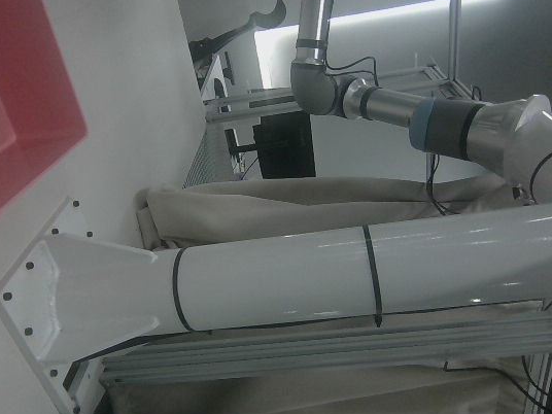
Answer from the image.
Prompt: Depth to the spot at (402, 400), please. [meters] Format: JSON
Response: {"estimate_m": 1.316}

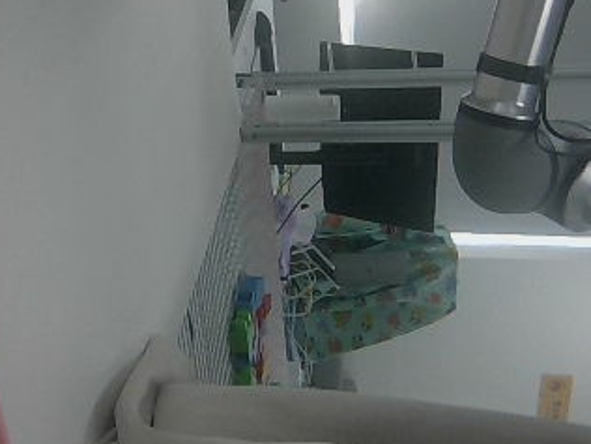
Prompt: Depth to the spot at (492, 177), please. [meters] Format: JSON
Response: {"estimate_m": 1.075}

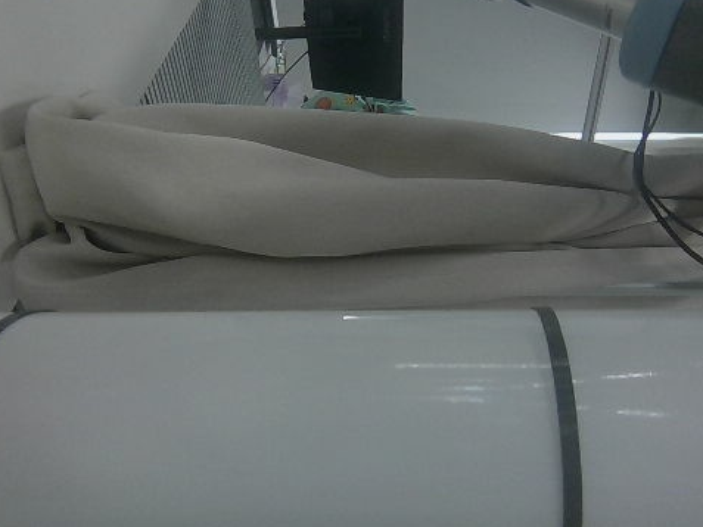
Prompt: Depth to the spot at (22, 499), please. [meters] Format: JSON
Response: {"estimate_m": 0.294}

